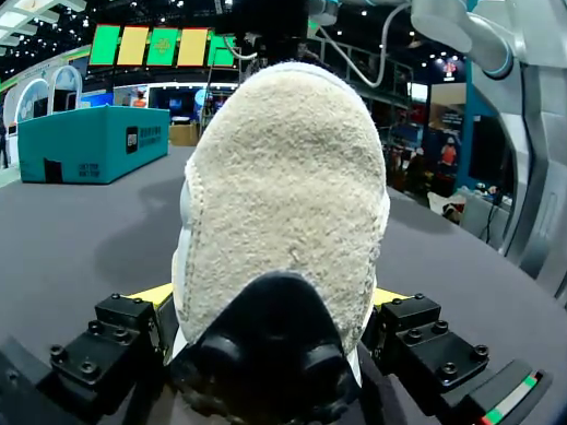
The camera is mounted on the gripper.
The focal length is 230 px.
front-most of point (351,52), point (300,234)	point (300,234)
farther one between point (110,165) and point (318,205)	point (110,165)
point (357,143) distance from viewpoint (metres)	0.06
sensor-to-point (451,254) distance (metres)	0.23
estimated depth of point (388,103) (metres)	2.38
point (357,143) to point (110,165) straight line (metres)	0.42
